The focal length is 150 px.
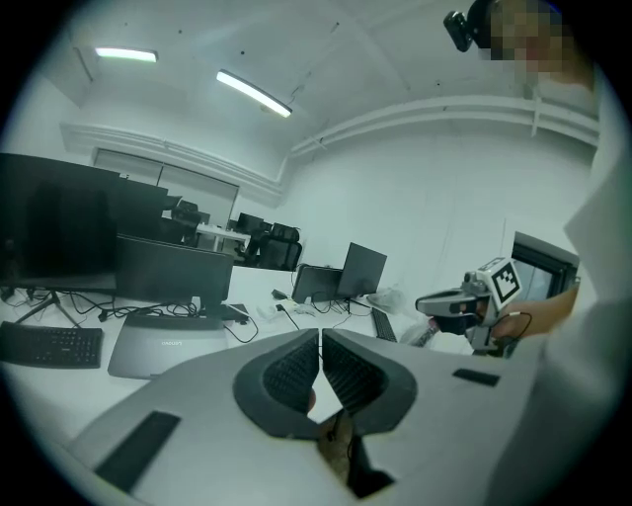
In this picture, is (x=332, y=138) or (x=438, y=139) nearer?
(x=438, y=139)

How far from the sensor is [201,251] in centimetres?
49.9

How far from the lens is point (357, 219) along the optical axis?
1.910 metres

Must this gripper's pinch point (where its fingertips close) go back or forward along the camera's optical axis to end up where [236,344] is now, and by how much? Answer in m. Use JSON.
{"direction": "forward", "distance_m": 0.336}

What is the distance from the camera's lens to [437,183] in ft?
4.027

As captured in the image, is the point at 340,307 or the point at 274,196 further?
the point at 274,196

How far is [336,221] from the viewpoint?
7.172ft

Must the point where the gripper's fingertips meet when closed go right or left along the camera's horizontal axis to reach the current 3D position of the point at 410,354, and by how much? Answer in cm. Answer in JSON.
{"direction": "right", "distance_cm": 3.8}

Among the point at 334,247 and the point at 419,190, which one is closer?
the point at 419,190

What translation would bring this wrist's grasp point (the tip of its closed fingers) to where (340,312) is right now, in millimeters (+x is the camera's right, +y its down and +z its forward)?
(143, 349, 862)

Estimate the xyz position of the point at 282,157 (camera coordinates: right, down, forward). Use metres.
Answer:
(-0.826, -2.267, 3.087)

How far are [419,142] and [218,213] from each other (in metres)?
4.058

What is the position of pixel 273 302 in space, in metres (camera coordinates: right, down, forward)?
(-0.266, 0.289, 0.833)

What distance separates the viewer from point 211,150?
87.21 inches

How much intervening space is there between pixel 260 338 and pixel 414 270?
1.437 meters

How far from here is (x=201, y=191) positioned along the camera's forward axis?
2744 mm

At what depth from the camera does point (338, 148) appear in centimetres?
242.6

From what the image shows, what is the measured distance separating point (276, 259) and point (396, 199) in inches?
60.49

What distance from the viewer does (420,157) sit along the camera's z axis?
1372mm

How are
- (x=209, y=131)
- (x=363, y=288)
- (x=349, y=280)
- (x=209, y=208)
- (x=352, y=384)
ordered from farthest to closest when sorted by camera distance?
(x=209, y=208), (x=209, y=131), (x=363, y=288), (x=349, y=280), (x=352, y=384)

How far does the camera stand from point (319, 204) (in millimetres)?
2533

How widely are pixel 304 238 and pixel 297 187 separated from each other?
134.4 centimetres

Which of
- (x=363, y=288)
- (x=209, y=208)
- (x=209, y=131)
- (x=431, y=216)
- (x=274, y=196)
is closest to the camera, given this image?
(x=363, y=288)

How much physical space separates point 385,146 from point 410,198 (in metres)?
0.939

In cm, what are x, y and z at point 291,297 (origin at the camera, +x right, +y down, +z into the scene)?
(-16.4, 27.4, 89.8)

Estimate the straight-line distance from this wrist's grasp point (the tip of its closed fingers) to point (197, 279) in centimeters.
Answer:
64.4

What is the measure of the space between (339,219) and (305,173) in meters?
1.674
